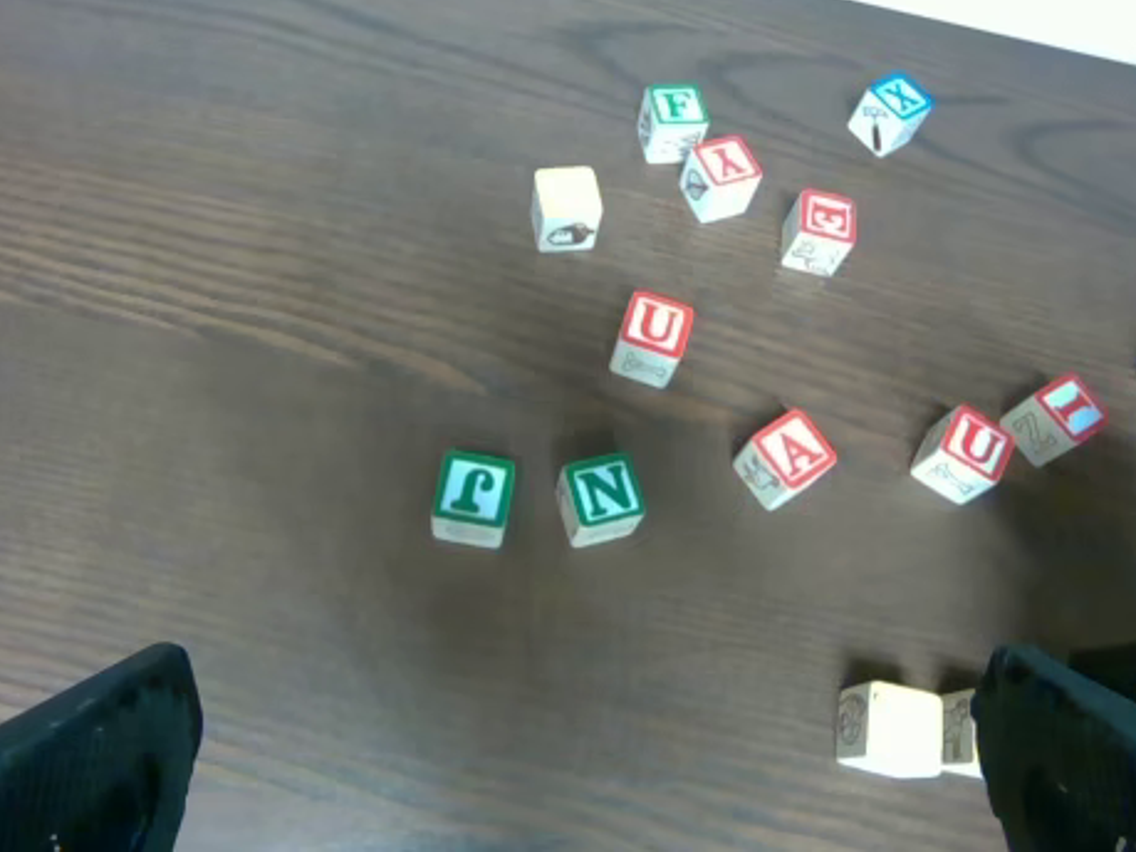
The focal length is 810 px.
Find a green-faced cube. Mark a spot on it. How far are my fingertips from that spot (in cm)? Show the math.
Where the fingertips would meet: pixel (572, 692), depth ≈ 9.5 cm
Green-faced cube: pixel (471, 504), depth ≈ 32.6 cm
Forward = object depth - fingertip depth = 32.6 - 9.5 = 23.1 cm
Right of the fingertips ≈ -4.3 cm
Down from the fingertips ≈ 0.5 cm
Straight-line distance = √(forward² + right² + down²) = √(23.1² + (-4.3)² + 0.5²) = 23.5 cm
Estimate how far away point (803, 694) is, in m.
0.340
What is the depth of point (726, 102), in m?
0.487
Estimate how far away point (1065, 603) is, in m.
0.375
